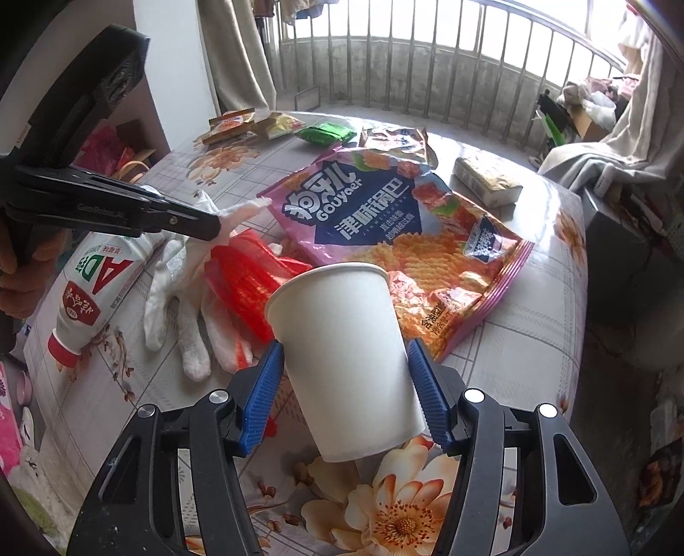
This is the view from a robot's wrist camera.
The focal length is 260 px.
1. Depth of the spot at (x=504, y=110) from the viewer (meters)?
Estimated at 1.312m.
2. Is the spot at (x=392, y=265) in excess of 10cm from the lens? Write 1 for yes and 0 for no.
1
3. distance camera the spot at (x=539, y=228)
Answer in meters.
0.210m, roughly.
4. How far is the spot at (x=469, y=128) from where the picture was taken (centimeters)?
That's 155.3cm.
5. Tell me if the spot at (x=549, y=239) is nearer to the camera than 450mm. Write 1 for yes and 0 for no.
1
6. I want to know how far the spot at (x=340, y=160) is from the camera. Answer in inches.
That's 8.0in.
